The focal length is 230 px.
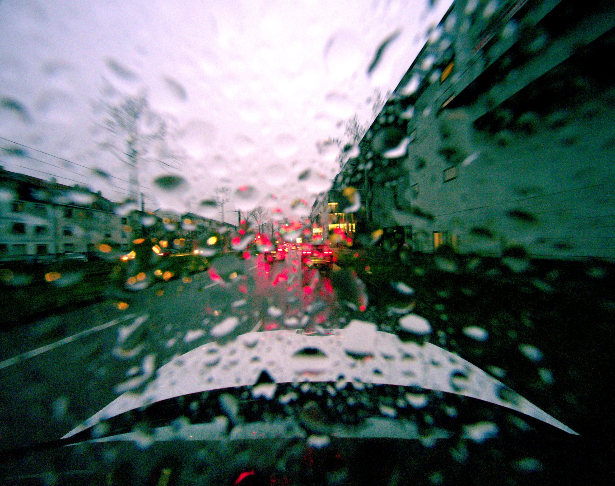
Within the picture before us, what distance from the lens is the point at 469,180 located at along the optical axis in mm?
17450

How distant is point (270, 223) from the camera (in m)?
49.2

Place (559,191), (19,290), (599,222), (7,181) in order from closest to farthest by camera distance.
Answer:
1. (19,290)
2. (599,222)
3. (559,191)
4. (7,181)

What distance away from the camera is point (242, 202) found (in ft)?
117

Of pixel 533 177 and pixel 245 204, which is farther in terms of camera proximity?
pixel 245 204

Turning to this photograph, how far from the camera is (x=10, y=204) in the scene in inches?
1248

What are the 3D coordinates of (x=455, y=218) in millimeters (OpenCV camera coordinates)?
(11968, -1879, 19223)

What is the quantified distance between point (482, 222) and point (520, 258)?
11.6ft

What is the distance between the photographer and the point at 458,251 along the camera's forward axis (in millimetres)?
19063

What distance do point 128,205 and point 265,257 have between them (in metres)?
12.1

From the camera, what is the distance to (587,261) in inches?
401

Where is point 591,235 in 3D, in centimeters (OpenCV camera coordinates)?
(1270, -26, 1043)

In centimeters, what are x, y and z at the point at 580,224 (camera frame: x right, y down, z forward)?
(1265, -79, 1083)

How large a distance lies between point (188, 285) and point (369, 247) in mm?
36002

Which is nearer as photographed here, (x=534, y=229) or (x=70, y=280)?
(x=70, y=280)

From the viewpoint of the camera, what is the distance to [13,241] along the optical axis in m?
32.0

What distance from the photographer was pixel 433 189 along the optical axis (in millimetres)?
21982

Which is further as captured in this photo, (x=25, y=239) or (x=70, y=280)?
(x=25, y=239)

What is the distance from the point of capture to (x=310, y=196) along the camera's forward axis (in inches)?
1816

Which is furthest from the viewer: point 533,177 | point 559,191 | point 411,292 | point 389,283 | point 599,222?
point 533,177

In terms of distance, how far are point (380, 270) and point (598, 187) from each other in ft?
33.3

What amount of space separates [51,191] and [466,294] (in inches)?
2309

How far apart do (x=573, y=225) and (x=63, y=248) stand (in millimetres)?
61220
